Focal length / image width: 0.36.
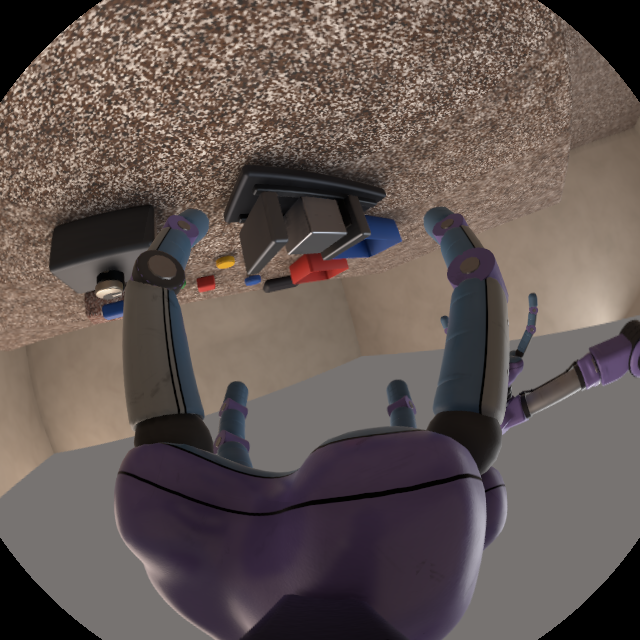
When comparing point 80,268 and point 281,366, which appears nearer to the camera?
point 80,268

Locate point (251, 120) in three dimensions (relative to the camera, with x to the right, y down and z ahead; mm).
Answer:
(-59, -173, 144)

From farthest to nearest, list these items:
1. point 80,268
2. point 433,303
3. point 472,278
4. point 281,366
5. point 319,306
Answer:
point 319,306 → point 281,366 → point 433,303 → point 80,268 → point 472,278

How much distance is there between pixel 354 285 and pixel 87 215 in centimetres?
385.8

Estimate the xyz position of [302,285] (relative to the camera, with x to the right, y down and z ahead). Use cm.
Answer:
(-27.9, -54.9, 367.8)

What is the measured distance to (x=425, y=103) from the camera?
145mm

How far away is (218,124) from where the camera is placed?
0.14 meters

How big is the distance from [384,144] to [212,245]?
12.52 inches

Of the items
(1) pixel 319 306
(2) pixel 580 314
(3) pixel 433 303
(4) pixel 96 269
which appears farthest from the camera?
(1) pixel 319 306

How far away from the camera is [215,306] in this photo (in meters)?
2.89

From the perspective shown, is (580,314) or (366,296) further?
(366,296)

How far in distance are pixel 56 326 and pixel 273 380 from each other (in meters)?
2.93

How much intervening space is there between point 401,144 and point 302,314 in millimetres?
3396

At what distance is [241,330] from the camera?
3036 millimetres

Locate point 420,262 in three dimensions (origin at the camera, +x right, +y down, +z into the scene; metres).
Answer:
(1.307, -0.748, 2.779)

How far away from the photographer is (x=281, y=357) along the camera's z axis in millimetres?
3286

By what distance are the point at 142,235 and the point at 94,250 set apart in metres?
0.06

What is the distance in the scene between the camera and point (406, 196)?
1.212 ft

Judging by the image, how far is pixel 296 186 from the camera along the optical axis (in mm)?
235

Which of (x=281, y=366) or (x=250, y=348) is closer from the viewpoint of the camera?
(x=250, y=348)

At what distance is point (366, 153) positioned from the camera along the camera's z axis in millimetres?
230

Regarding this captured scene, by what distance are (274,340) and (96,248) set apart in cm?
316.7

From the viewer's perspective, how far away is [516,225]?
65.31 inches
